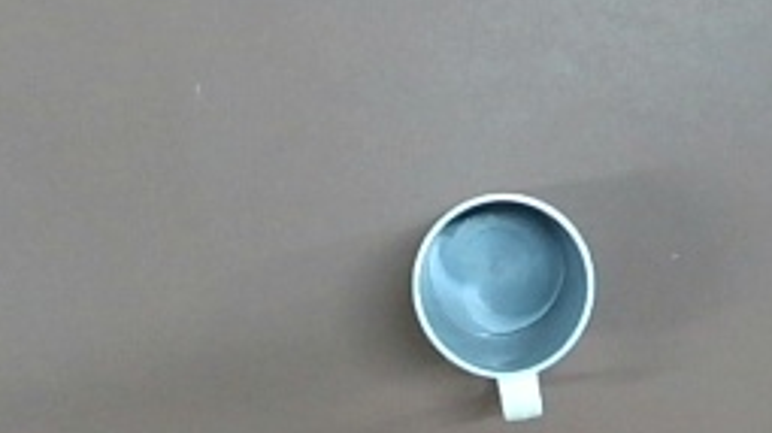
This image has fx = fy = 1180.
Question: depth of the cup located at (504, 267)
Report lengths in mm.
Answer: ~614 mm

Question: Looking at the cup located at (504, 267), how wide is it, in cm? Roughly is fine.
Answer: ~10 cm

